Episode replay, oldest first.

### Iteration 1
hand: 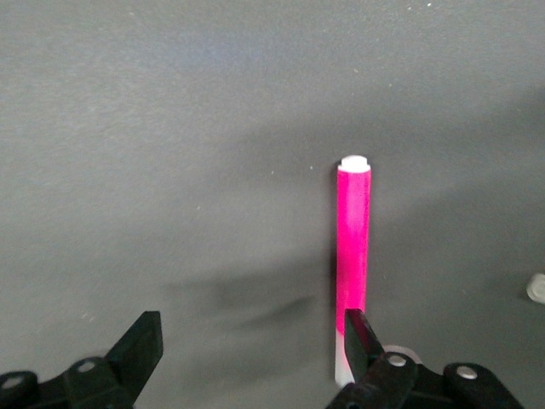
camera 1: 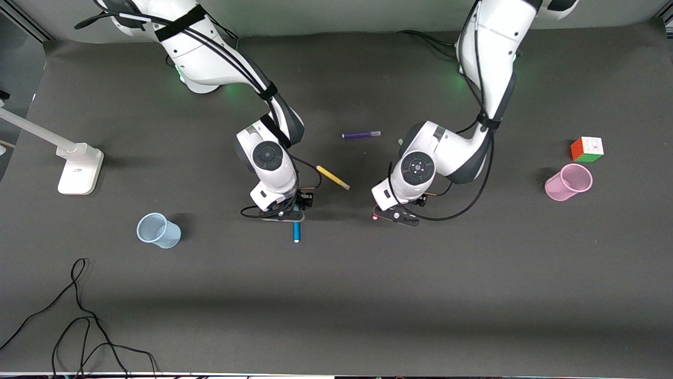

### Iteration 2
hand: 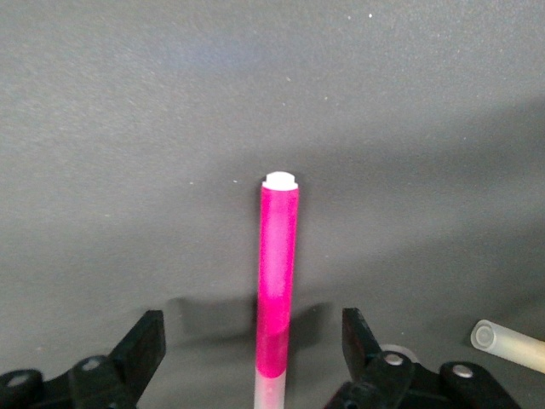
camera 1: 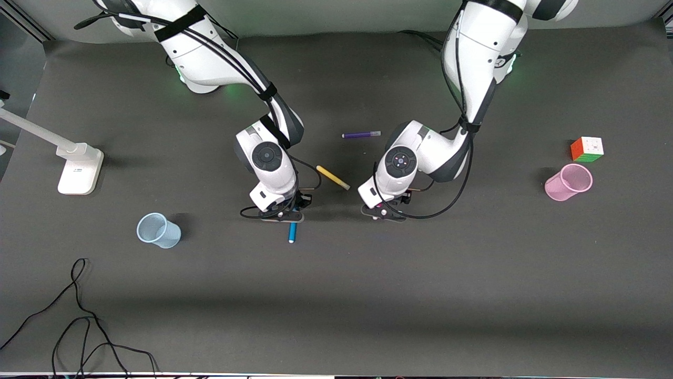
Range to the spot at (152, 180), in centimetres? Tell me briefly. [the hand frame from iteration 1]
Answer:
I'd say 16.4 centimetres.
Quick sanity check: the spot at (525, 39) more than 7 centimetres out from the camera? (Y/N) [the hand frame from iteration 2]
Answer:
Y.
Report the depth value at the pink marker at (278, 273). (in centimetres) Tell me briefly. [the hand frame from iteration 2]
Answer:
I'd estimate 14.7 centimetres.
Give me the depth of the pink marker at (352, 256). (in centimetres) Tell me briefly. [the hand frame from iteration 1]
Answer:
I'd say 16.9 centimetres.
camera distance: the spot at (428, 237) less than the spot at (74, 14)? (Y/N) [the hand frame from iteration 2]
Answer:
N.
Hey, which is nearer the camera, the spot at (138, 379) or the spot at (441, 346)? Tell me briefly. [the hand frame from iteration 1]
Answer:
The spot at (138, 379) is closest.
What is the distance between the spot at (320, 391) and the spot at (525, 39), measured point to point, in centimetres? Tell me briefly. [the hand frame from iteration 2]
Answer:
It's about 19.0 centimetres.
